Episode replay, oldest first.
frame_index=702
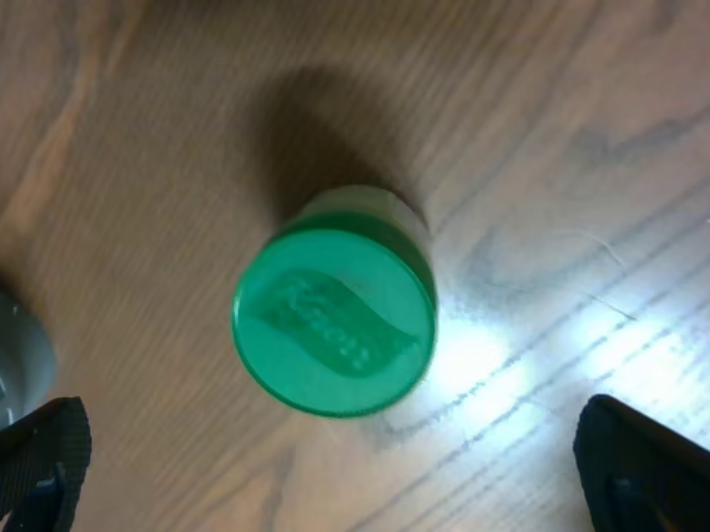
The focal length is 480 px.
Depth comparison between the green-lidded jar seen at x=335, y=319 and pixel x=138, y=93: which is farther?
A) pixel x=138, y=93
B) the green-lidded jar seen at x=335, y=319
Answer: A
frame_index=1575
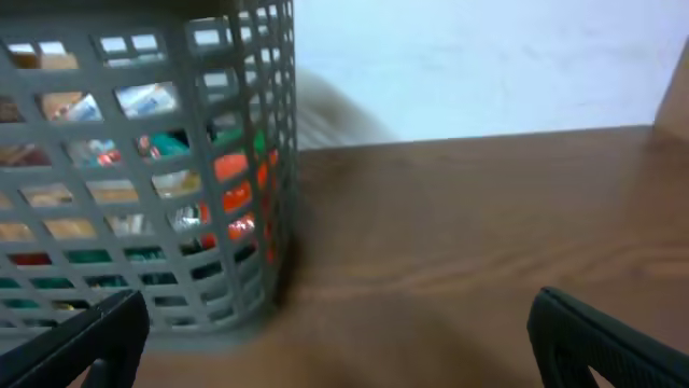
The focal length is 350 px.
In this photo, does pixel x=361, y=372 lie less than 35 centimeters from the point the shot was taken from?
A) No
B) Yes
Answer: B
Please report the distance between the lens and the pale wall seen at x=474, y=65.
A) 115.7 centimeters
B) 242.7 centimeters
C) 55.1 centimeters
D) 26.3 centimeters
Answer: C
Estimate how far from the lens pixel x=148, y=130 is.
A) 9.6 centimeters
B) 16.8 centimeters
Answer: B
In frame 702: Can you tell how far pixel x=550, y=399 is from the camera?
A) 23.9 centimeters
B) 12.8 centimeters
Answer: A
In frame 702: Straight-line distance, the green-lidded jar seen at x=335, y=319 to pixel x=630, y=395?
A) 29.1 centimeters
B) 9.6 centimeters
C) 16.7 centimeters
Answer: C
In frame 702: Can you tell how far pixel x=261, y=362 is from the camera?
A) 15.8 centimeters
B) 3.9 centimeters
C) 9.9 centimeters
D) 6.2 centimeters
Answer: A
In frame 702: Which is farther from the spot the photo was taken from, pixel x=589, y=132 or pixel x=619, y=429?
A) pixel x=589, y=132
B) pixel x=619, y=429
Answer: A
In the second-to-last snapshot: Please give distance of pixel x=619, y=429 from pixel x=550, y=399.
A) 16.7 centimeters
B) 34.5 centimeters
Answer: A
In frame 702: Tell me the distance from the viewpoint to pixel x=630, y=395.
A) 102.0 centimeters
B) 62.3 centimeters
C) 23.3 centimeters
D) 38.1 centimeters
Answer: C
